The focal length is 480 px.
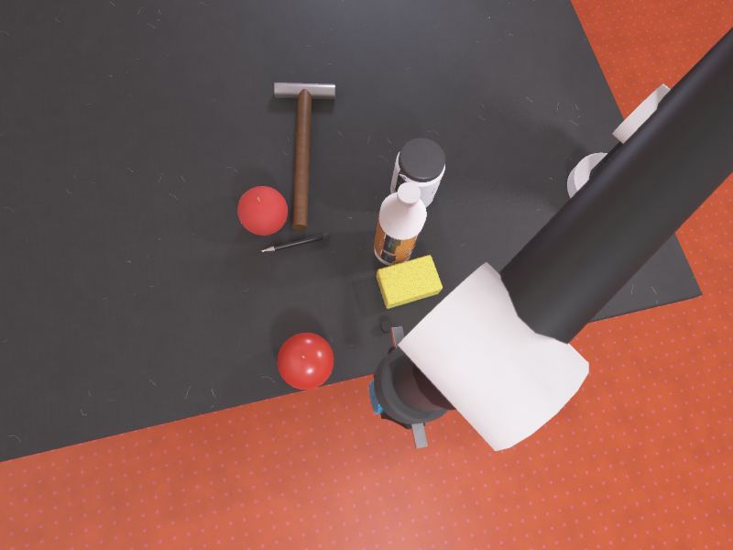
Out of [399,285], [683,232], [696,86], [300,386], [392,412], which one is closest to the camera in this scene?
[696,86]

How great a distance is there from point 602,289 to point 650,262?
616mm

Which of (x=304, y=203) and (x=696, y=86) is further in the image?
(x=304, y=203)

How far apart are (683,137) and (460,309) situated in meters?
0.187

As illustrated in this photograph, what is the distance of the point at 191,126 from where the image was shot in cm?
86.0

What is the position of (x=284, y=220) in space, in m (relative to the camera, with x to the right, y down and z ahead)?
(-0.133, -0.089, 0.774)

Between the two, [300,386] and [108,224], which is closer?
[300,386]

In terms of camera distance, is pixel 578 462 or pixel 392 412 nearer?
pixel 392 412

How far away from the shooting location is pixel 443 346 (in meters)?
0.307

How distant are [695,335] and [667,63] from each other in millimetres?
1023

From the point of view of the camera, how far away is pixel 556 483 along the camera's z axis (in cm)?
131.9

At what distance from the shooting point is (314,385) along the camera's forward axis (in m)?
0.687

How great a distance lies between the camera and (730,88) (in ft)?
1.029

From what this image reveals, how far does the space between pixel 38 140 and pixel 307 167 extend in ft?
1.564

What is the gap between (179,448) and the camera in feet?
4.259

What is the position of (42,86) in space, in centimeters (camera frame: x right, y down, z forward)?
(-59.2, -34.4, 87.0)

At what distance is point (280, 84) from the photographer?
34.04 inches

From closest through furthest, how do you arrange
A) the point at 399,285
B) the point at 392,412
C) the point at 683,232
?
the point at 392,412 < the point at 399,285 < the point at 683,232

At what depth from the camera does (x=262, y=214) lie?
743mm

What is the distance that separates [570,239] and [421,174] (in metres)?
0.431

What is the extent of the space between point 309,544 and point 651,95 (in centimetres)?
124.3

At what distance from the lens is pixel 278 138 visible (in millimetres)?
862

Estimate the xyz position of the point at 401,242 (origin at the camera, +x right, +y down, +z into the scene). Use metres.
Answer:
(0.051, -0.047, 0.694)
